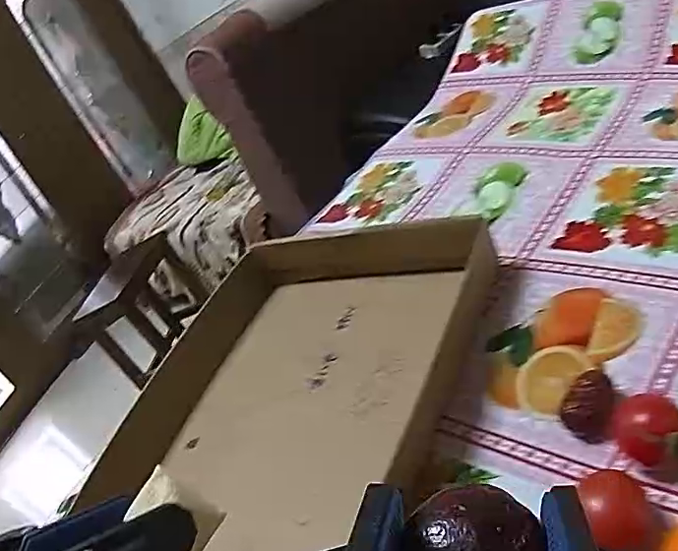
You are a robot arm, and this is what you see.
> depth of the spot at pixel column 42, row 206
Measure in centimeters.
About 290.4 centimeters from the camera.
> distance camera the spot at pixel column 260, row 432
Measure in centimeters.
I'd say 35.1 centimeters.
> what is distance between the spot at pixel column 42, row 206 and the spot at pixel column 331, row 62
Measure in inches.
Close to 81.0 inches.
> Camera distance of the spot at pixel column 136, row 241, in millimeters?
It's about 2396 millimeters away.
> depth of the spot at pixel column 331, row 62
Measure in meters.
Roughly 1.534 meters from the viewpoint.
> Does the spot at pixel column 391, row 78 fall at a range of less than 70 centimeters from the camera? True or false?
False.
